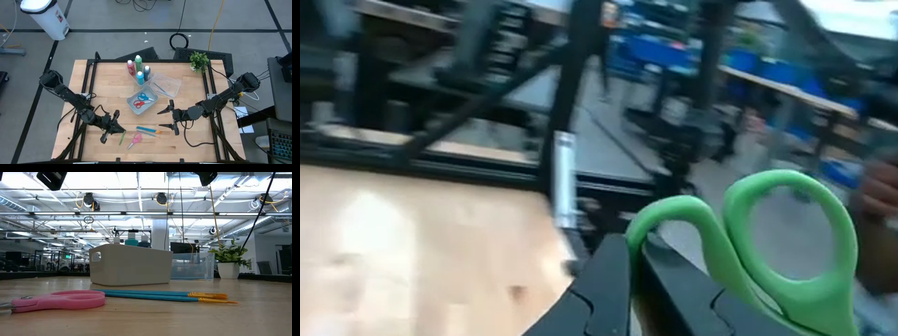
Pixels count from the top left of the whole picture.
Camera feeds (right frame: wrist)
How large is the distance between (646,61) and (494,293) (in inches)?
178.55

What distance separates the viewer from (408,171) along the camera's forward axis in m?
0.623

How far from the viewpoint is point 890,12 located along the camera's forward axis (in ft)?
14.120

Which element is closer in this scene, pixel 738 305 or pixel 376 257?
pixel 738 305

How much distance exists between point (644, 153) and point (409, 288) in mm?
3827

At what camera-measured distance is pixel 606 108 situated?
494.0 cm

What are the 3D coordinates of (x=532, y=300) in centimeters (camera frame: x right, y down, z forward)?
(-6.8, 13.6, 44.6)

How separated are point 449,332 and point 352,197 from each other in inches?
10.27

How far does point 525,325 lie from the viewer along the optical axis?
40.6 centimetres

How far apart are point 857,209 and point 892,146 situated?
10.8 centimetres

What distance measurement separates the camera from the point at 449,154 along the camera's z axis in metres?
0.691

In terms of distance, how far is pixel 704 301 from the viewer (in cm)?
7.1

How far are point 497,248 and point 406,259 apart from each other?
10.5 centimetres

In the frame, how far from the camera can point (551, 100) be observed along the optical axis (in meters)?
0.664

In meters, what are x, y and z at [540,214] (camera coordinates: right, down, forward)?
(-0.085, 0.068, 0.635)

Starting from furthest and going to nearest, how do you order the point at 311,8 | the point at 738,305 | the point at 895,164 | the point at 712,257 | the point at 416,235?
the point at 895,164
the point at 416,235
the point at 311,8
the point at 712,257
the point at 738,305

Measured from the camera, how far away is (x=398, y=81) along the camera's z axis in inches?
34.93

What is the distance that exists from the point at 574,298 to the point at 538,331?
11 millimetres

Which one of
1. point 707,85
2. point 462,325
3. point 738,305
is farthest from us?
point 707,85

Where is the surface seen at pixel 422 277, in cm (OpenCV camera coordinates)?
(-17.6, 10.9, 42.9)

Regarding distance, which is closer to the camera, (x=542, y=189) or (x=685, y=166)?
(x=542, y=189)

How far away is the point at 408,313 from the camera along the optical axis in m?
0.378

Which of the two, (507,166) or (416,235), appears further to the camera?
(507,166)
